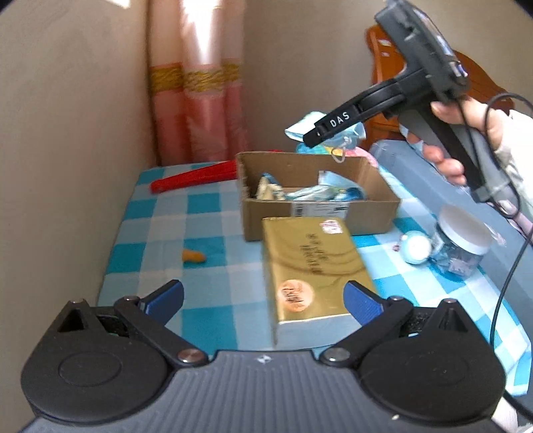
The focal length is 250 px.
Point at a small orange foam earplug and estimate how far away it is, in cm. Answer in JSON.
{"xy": [191, 256], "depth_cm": 29.0}
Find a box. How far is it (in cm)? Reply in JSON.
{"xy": [372, 215], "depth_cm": 32.2}
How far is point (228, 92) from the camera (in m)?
0.56
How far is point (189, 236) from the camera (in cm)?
33.1
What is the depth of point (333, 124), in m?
0.18
